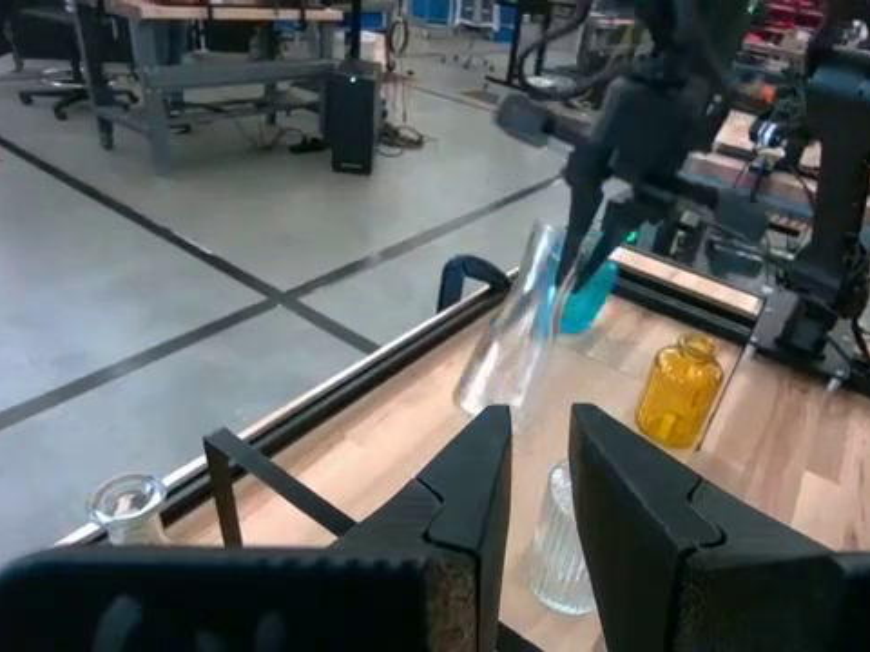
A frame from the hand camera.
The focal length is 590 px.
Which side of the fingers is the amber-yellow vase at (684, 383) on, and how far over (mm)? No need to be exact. To line the gripper up with the amber-yellow vase at (684, 383), it needs to move 156 mm to the right.
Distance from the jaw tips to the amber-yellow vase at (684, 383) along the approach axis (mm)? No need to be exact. The approach depth from the fingertips to the amber-yellow vase at (684, 383) is about 372 mm.
